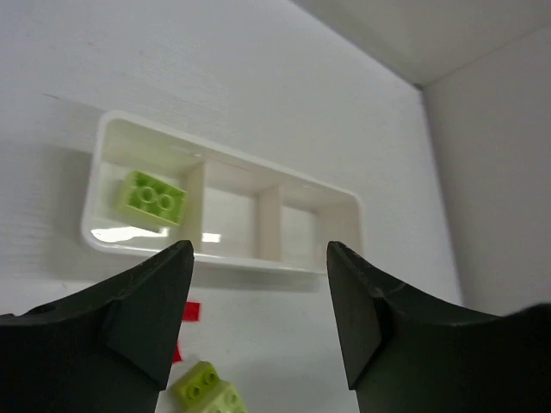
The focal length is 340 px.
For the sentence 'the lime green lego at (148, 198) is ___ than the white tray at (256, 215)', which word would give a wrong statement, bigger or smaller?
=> bigger
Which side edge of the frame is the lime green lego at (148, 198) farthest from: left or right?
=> right
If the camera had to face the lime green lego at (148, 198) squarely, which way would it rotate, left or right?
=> left
